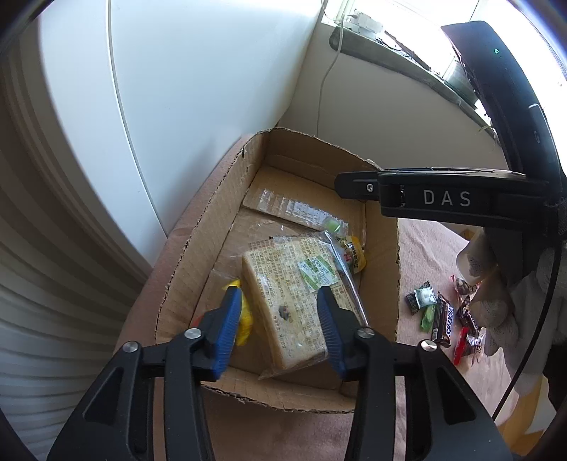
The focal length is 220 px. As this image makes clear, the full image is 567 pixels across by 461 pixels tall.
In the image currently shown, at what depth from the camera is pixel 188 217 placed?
223 mm

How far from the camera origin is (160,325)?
115mm

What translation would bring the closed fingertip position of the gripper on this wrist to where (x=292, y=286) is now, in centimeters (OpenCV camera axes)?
(1.0, 0.6, 4.1)

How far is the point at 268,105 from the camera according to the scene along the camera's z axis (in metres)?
0.395

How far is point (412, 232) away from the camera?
285 mm

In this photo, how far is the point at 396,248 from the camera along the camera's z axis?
187mm

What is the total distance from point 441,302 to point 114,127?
372 millimetres

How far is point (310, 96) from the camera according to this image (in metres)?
0.569

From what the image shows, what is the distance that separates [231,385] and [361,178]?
0.159 metres

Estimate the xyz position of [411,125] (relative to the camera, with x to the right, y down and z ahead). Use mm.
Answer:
(410, -343, 522)

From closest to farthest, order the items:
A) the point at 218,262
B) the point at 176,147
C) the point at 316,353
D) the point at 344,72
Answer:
the point at 316,353 < the point at 176,147 < the point at 218,262 < the point at 344,72

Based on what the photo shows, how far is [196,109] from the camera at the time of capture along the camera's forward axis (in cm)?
16.3

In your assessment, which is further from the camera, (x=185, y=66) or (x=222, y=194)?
(x=222, y=194)

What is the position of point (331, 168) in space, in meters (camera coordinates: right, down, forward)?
(0.067, -0.085, 0.262)

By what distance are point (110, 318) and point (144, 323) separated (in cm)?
22.9

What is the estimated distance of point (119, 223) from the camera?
0.115 meters

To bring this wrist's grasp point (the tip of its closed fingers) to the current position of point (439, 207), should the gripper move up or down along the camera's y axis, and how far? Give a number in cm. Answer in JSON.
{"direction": "up", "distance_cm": 4.6}

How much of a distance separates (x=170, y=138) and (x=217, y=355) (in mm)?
160

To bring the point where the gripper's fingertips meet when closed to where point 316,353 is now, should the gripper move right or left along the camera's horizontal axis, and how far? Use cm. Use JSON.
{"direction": "right", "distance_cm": 2.7}

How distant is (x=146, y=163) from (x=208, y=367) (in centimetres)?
14.1

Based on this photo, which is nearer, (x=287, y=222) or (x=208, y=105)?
(x=208, y=105)

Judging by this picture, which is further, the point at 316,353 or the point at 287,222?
the point at 287,222

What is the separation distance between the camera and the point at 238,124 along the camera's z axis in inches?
11.36

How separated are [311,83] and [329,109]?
100 mm

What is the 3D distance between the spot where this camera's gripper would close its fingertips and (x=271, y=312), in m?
0.036

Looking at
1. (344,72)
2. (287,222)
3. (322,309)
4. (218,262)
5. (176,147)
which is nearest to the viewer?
(322,309)

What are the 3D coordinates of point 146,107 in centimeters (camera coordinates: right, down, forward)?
(-8.5, -8.2, 10.3)
